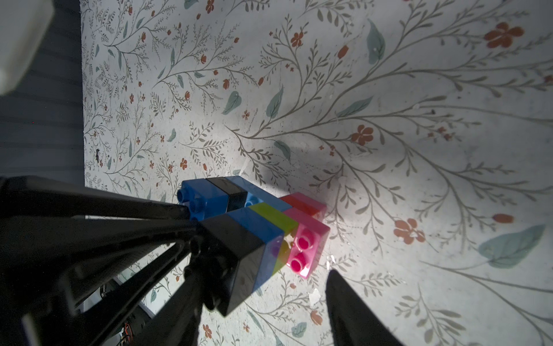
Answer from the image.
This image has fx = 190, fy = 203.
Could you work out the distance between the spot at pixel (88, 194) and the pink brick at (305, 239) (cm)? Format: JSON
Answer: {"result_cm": 12.0}
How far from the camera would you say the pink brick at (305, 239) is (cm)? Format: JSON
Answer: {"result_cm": 12.2}
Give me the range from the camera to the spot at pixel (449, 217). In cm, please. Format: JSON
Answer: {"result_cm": 13.3}
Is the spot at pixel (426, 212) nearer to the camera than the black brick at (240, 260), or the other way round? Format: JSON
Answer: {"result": "black brick at (240, 260)"}
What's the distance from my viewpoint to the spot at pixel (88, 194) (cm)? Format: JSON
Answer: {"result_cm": 9.7}
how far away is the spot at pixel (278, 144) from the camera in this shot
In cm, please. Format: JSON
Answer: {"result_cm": 20.3}
